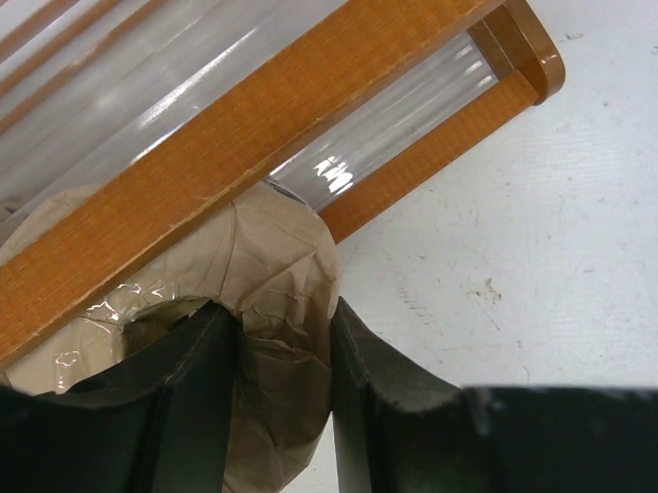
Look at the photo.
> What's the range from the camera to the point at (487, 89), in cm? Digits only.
24.0
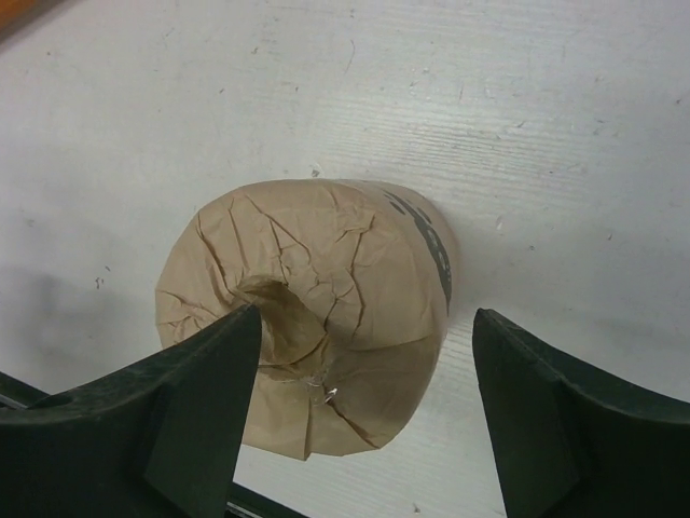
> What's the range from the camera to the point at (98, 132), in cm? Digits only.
35.0
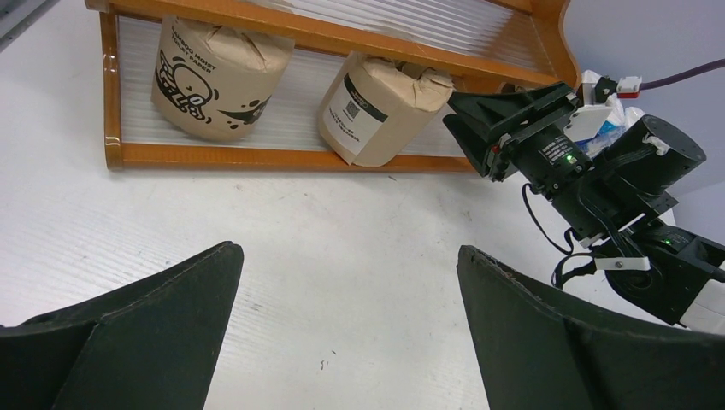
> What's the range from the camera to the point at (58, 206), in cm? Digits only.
29.8
